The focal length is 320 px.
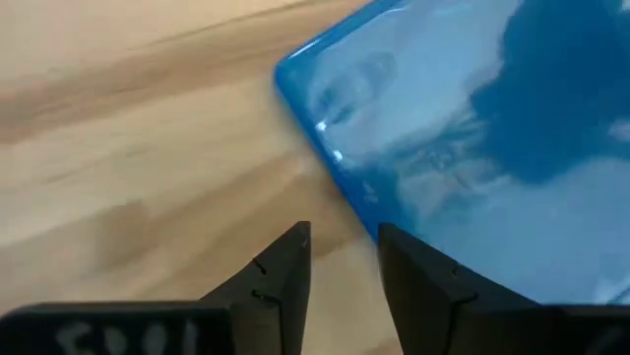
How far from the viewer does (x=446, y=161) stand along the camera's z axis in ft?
0.406

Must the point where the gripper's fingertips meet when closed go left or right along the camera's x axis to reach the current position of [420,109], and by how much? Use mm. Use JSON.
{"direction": "right", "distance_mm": 28}

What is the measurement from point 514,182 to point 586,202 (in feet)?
0.127

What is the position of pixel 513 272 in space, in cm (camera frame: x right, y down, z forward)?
(8.4, 3.9, 13.5)

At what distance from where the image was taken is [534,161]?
131 millimetres

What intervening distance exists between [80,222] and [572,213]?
193 mm

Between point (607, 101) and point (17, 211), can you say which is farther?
point (607, 101)

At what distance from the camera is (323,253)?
123 mm

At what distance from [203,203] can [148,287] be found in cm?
3.5

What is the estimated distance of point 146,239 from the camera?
0.109 meters

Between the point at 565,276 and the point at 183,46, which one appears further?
the point at 565,276

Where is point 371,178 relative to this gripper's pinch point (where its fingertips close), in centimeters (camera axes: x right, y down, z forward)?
(1.0, -2.0, 0.9)

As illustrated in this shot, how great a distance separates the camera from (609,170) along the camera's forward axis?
13.9 centimetres

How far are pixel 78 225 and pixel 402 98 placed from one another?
0.391 ft

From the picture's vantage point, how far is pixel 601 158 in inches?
5.40

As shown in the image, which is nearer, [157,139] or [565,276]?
[157,139]

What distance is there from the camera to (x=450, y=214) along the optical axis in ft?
0.414

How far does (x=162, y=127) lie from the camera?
10.5 centimetres

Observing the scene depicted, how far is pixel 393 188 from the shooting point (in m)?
0.120

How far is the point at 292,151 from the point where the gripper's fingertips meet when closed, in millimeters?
36

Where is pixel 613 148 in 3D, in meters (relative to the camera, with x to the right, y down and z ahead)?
(0.130, -0.014, 0.138)

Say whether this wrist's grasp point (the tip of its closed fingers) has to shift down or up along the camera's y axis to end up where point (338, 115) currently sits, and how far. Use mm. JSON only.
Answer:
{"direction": "up", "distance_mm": 42}

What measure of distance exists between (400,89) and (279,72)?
0.044m

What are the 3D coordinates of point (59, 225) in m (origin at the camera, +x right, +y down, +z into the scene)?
(-0.084, 0.014, 0.102)
